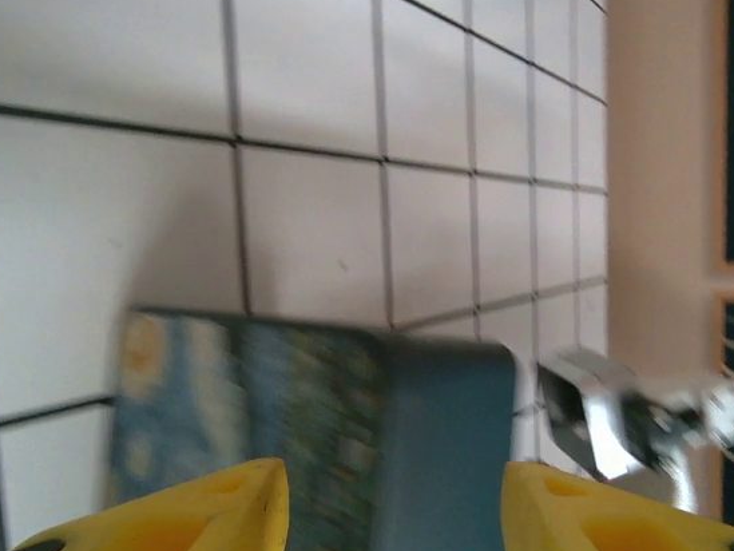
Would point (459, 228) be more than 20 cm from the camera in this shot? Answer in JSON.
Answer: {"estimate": true}
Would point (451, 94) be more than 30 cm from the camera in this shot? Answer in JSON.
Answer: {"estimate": true}
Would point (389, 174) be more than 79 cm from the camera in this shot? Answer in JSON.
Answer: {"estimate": false}
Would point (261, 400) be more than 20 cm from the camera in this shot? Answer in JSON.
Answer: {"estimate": false}
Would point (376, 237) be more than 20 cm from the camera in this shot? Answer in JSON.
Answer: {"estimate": true}
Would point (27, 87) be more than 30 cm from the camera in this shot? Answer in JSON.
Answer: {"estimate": false}
